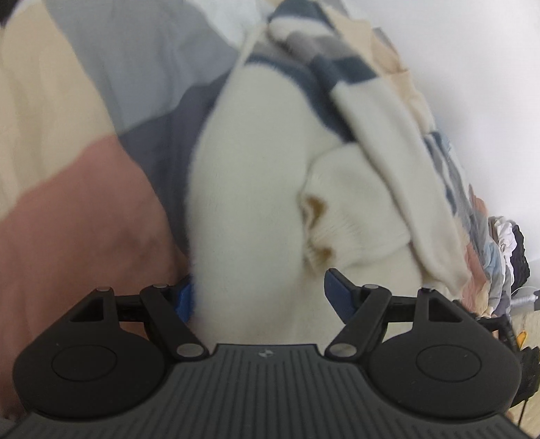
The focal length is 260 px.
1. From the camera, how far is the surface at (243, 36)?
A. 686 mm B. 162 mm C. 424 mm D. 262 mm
D. 262 mm
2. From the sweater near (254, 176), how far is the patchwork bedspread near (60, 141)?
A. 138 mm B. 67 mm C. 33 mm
A. 138 mm
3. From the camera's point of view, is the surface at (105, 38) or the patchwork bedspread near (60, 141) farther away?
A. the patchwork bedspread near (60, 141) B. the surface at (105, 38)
B. the surface at (105, 38)
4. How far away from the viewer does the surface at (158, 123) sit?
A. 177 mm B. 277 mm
A. 177 mm
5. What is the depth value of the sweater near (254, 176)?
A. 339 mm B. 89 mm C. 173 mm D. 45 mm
C. 173 mm
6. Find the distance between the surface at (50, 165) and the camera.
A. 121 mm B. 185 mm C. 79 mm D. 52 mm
A. 121 mm
